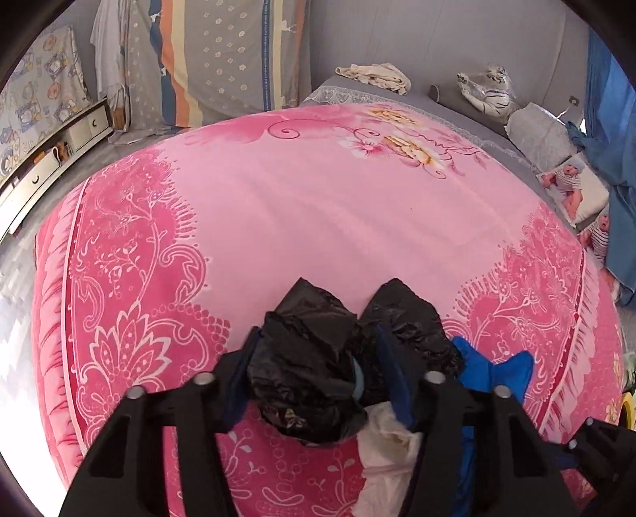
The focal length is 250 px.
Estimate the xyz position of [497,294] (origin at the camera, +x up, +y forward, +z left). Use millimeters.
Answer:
(-20, 163, -147)

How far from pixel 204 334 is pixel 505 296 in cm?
22.4

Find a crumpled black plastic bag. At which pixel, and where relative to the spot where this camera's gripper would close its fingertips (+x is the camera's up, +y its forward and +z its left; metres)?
[306,370], offset (-0.004, -0.040, 0.005)

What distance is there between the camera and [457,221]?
0.678ft

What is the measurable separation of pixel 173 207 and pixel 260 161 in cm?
9.8

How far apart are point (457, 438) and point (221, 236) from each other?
168 mm

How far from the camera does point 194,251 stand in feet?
0.48

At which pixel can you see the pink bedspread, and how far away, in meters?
(318, 198), 0.195 meters

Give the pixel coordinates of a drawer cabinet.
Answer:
[52,158]

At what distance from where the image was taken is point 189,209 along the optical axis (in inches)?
6.71

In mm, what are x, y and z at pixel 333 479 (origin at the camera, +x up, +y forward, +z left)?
(-98, 83, -6)

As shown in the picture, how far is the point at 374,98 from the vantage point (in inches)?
39.61

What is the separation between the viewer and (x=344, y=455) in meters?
0.09

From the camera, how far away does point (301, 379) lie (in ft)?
0.28

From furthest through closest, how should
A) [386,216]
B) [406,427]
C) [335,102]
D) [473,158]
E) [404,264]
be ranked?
[335,102]
[473,158]
[386,216]
[404,264]
[406,427]

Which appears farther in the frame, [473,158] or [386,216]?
[473,158]

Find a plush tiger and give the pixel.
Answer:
(489, 92)

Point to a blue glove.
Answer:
(493, 370)

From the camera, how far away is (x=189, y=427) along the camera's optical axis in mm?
51

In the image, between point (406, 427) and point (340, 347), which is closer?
point (406, 427)

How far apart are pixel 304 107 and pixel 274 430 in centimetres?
42.6

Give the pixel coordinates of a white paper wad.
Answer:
(387, 449)

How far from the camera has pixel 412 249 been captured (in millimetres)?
176
